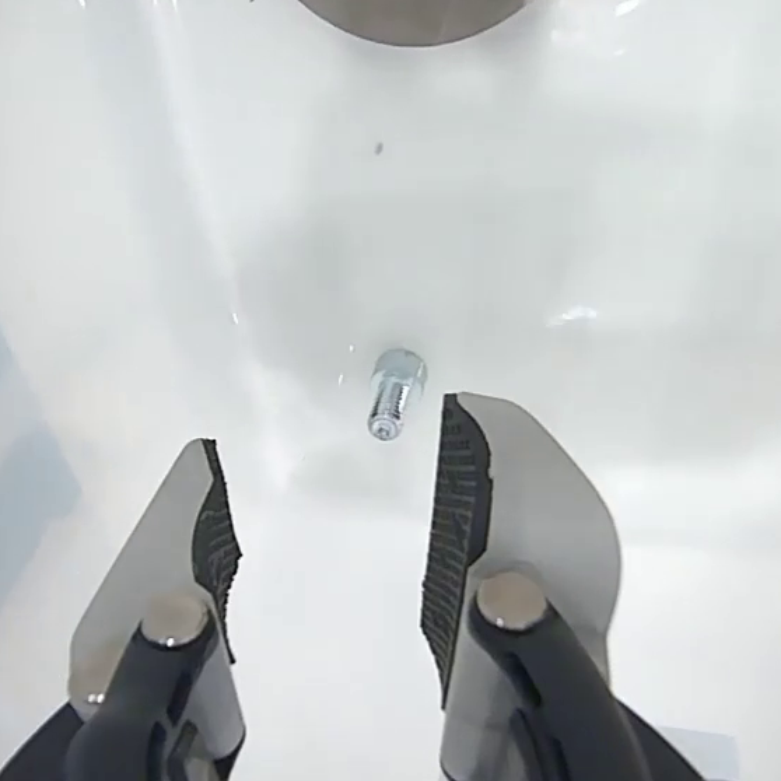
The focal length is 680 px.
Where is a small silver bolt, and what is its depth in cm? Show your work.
Pixel: (398, 392)
Edges: (378, 440), (408, 351)
Size in the image = √((408 − 378)² + (440 − 351)²) = 94 px
Actual size ≈ 2.2 cm
Depth = focal length × actual size ÷ size in the image = 680 × 2.2 ÷ 94 = 15.9 cm
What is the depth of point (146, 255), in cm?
15.2
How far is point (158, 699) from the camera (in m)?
0.078
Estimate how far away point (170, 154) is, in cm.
13.6
